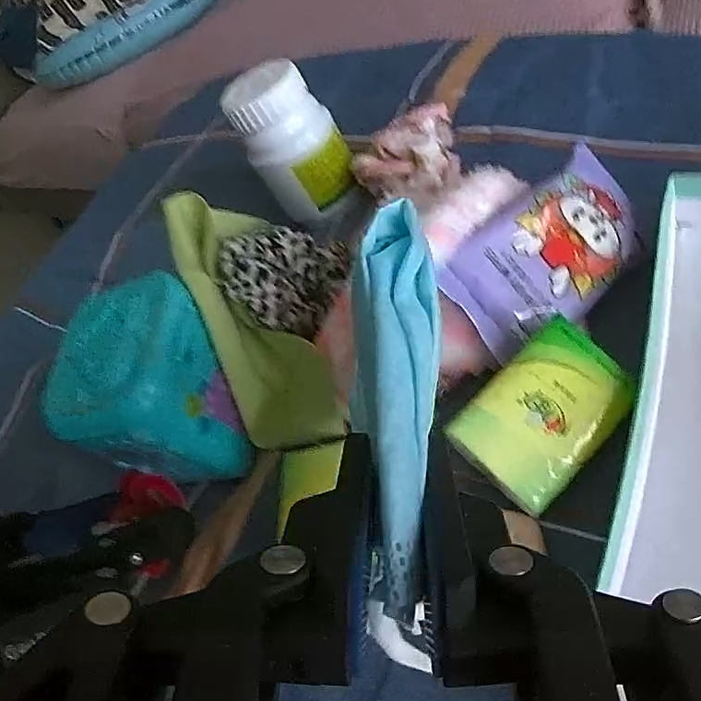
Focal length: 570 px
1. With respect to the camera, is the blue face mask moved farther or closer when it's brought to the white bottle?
Farther.
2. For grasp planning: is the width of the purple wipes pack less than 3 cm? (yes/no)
No.
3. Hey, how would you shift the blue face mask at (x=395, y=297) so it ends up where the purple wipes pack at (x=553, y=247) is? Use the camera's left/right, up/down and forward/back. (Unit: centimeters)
Right: 6.8 cm, up: 2.2 cm, forward: 10.6 cm.
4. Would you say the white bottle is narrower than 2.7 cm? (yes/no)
No.
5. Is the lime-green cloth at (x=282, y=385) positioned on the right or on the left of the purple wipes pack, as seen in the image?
Left.
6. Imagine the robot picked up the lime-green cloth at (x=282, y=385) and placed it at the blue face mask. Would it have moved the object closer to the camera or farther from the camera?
Closer.
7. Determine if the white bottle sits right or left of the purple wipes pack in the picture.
Left.
